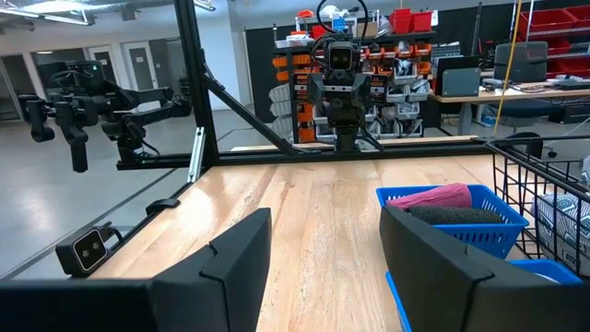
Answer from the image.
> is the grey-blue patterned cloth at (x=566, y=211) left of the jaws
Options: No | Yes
No
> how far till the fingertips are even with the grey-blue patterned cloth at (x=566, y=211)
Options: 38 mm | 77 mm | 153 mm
153 mm
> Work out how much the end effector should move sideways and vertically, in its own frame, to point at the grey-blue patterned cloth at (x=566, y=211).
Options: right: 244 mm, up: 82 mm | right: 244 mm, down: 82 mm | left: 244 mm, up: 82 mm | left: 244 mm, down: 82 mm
right: 244 mm, down: 82 mm
